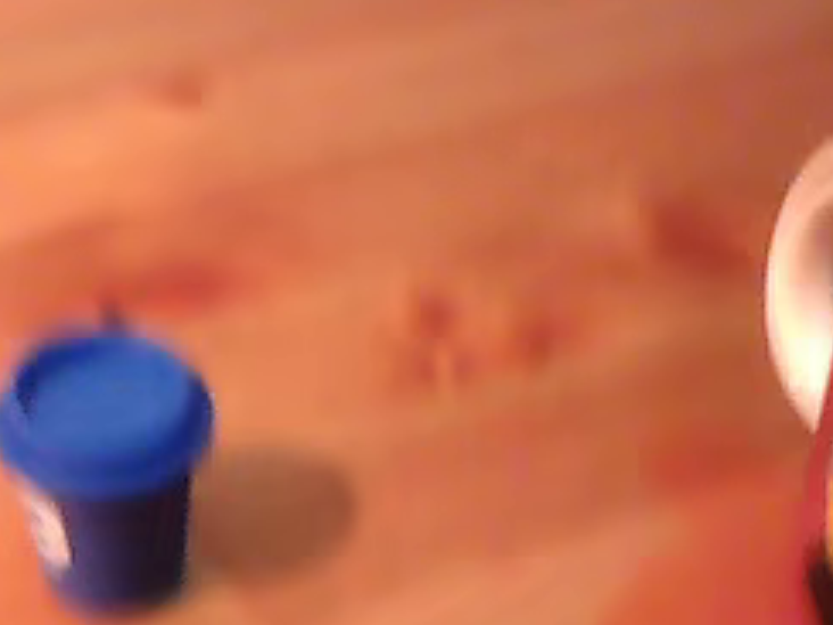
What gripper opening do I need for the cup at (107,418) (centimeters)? 3.2 cm
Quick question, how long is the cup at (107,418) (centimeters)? 4.8 cm
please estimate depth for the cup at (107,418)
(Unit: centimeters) 24.4 cm
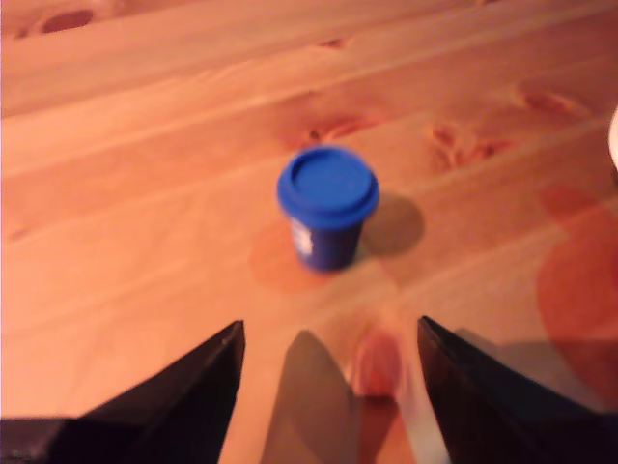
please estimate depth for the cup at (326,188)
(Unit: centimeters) 15.0 cm
